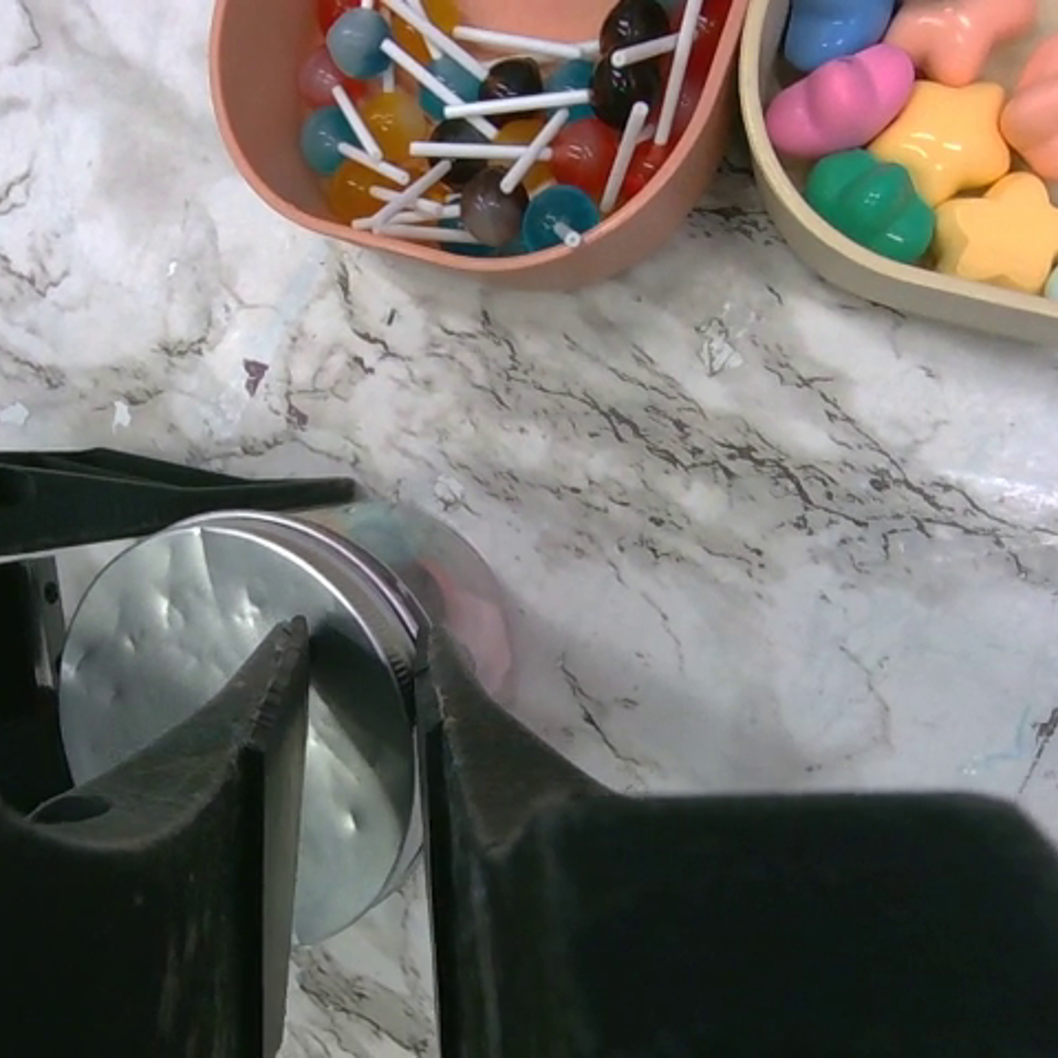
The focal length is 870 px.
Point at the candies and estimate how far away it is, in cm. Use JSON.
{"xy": [926, 133], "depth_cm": 15.1}
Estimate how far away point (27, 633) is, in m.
0.224
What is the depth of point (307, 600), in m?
0.150
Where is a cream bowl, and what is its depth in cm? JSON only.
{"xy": [882, 276], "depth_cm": 13.6}
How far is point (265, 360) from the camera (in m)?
0.228
